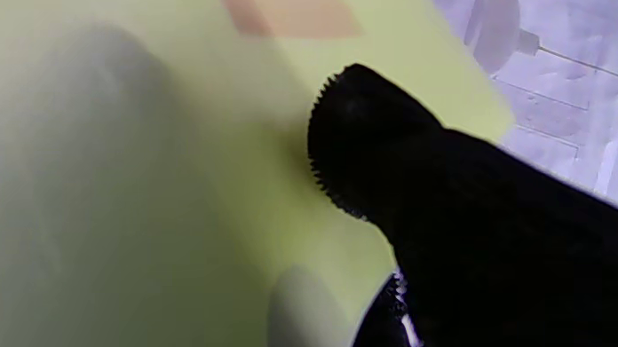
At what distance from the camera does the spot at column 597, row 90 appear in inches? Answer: 26.1
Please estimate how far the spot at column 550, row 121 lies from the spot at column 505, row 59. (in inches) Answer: 3.7
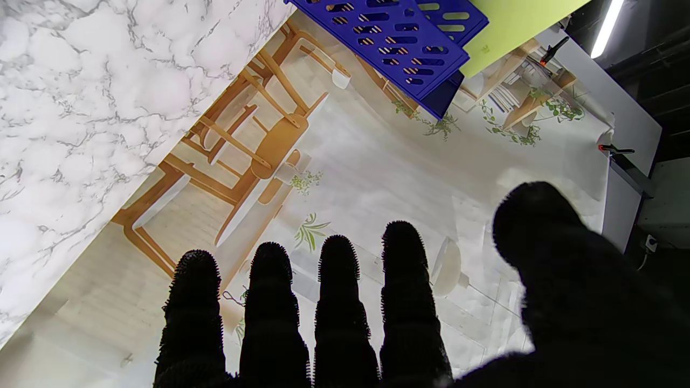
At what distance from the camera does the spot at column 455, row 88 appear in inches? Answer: 19.6
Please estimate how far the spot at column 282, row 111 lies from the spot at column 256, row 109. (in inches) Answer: 2.2
